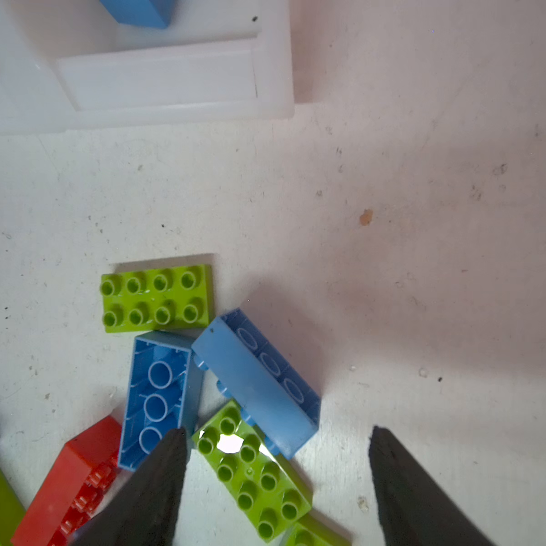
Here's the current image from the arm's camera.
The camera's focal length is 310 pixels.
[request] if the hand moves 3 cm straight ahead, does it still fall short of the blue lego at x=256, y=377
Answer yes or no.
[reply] yes
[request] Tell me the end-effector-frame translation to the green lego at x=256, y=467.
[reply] left by 0.8 cm; down by 6.8 cm; forward by 3.7 cm
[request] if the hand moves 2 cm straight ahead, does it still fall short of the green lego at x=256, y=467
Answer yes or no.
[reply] yes
